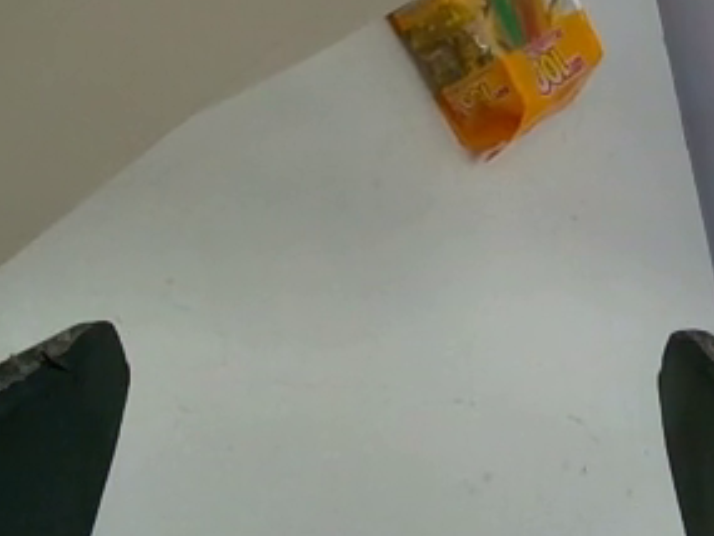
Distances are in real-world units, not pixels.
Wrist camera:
Question: How much distance lies between the spot at pixel (146, 93) and the spot at pixel (309, 286), point to point? No need to be exact.
Answer: 26 centimeters

Question: How far are the spot at pixel (41, 191) and the spot at pixel (630, 88) from each other? No need to be exact.
Answer: I'd say 61 centimeters.

Question: Report the depth value at the spot at pixel (146, 93). No need to be exact.
Answer: I'd say 34 centimeters.

